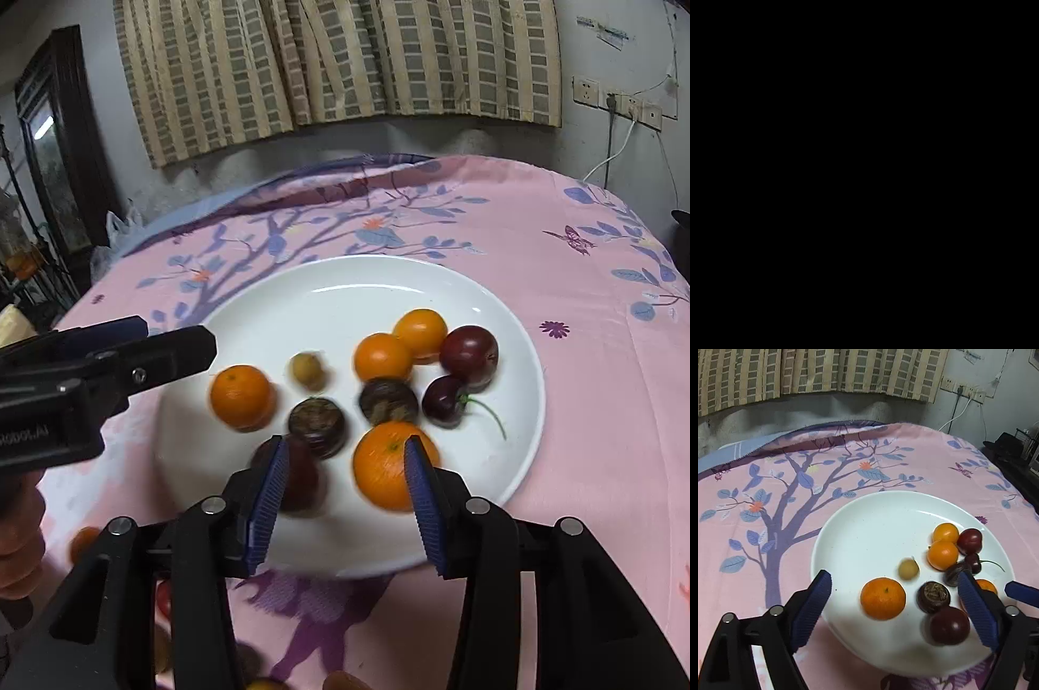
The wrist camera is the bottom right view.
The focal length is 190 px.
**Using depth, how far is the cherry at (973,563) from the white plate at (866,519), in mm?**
roughly 153 mm

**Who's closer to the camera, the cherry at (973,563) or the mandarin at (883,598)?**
the mandarin

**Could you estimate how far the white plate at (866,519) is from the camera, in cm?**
roughly 25.6 cm

